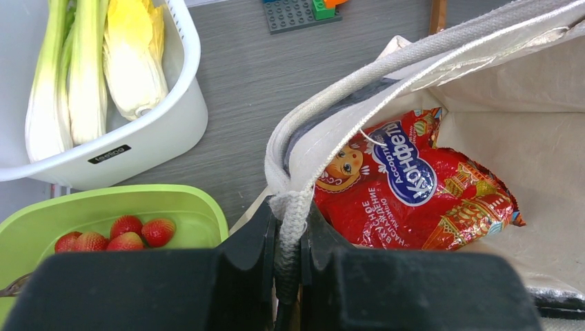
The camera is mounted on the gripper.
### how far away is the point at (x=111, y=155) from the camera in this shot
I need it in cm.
Roughly 34.2 cm

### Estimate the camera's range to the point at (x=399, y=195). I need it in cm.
Roughly 32.9 cm

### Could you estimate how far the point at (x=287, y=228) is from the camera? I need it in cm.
Roughly 9.9 cm

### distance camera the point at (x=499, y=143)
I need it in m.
Roughly 0.344 m

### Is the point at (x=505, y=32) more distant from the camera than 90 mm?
Yes

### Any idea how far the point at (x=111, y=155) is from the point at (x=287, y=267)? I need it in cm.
Roughly 32.5 cm

